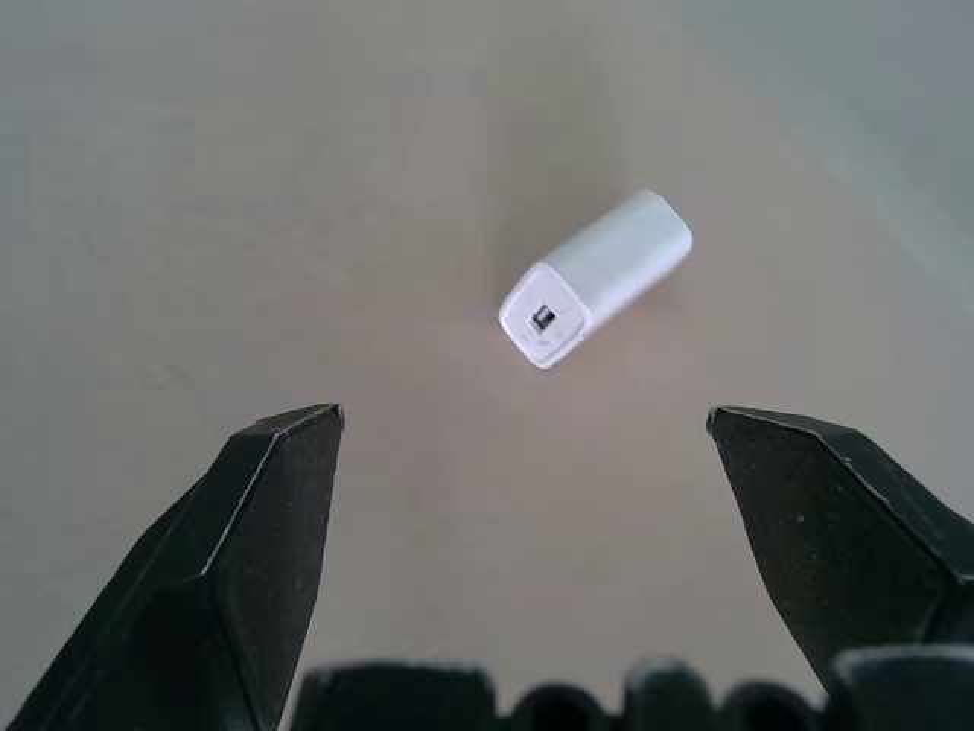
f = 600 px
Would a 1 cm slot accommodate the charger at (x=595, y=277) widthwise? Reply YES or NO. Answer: NO
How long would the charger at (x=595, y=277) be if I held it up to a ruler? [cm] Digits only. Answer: 5.8
